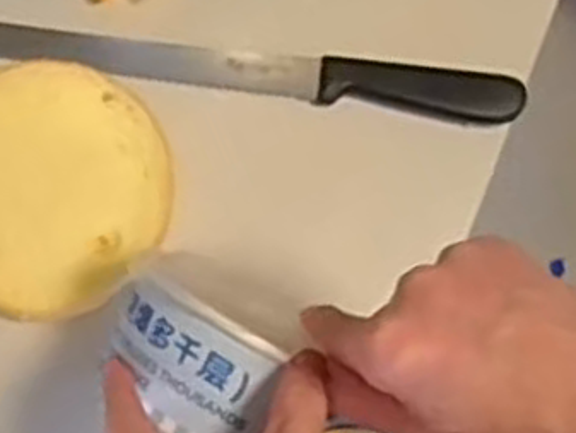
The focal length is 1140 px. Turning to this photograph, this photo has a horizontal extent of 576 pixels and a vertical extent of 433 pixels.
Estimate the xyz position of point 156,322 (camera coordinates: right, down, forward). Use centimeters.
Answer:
(-6.0, 4.8, 51.8)

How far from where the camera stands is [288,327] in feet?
1.637

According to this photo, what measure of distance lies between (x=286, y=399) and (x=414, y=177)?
0.250 meters

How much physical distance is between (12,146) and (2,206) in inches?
1.41

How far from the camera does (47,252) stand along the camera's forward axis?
0.639m

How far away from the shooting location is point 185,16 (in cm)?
69.8

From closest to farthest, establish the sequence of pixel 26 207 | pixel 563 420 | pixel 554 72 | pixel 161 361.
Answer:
pixel 563 420, pixel 161 361, pixel 26 207, pixel 554 72

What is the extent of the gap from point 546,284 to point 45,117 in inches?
13.10

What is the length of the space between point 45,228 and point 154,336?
156 mm

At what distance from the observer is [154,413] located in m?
0.503

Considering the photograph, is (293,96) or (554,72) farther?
(554,72)

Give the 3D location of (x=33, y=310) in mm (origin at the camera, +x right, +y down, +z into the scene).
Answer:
(-142, 52, 630)

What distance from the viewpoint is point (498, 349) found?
0.415 metres

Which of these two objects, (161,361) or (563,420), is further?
(161,361)

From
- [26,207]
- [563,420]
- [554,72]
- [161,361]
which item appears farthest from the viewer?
[554,72]

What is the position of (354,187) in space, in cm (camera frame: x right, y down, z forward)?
(3.9, -1.7, 68.4)

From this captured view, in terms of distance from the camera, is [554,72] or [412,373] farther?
[554,72]

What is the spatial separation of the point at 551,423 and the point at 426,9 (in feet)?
1.160

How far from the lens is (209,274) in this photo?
0.532 metres

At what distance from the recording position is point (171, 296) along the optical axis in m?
0.508

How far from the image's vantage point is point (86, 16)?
2.262 feet

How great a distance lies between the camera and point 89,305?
639 millimetres

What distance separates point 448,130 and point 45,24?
0.249 metres
